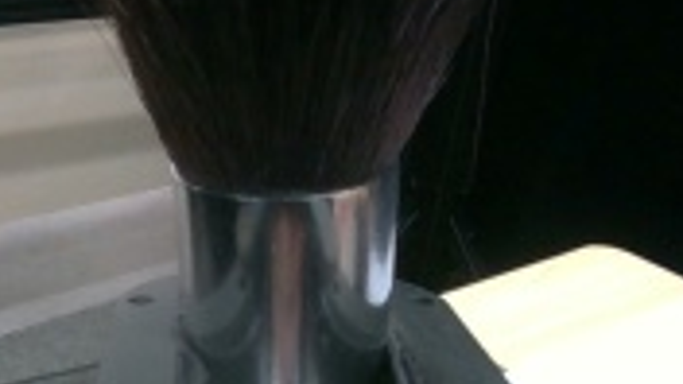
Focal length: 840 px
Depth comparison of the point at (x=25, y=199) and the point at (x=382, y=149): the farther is the point at (x=25, y=199).
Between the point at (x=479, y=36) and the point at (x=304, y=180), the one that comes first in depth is the point at (x=304, y=180).
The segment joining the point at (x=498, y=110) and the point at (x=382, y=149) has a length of 1.50 m.
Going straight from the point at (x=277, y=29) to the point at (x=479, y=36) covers 1.47 m.
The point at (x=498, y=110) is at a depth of 1.55 m.
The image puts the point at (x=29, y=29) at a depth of 1.36 m.
